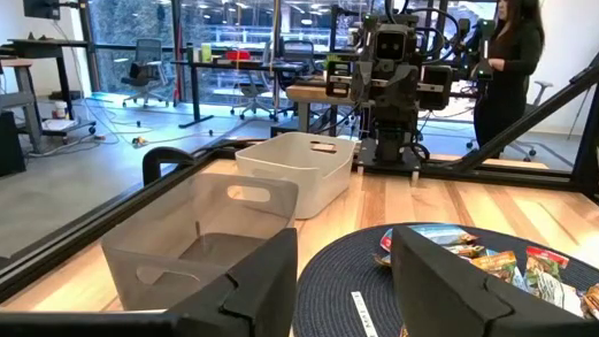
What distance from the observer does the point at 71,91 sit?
4510 millimetres

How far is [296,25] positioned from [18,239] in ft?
10.498

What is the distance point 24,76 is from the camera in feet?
11.260

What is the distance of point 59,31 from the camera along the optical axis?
3895mm

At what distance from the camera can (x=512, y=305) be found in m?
0.059

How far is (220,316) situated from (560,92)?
30.94 inches

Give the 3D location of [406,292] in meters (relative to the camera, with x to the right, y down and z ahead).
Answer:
(0.027, 0.031, 0.090)

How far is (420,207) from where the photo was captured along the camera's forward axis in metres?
0.597

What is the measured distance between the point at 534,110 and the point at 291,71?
3131 mm

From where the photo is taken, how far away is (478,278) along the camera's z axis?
69mm

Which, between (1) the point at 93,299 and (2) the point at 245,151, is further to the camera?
(2) the point at 245,151

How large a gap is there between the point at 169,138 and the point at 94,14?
2299 millimetres

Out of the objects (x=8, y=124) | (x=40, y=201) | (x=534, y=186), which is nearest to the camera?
(x=534, y=186)

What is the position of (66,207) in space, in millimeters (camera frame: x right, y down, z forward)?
(-1553, 262, 2511)

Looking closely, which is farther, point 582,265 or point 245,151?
point 245,151

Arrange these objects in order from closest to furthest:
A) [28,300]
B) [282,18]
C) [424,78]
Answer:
1. [28,300]
2. [424,78]
3. [282,18]

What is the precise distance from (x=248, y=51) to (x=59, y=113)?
86.85 inches

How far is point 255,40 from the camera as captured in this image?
4347mm

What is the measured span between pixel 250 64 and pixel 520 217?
12.369 ft

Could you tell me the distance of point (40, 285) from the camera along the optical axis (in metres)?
0.385

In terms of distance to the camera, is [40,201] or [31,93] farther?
[31,93]

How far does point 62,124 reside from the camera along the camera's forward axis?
4001mm

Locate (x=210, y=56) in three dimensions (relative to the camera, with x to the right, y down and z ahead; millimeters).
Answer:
(-1019, -1286, 4382)
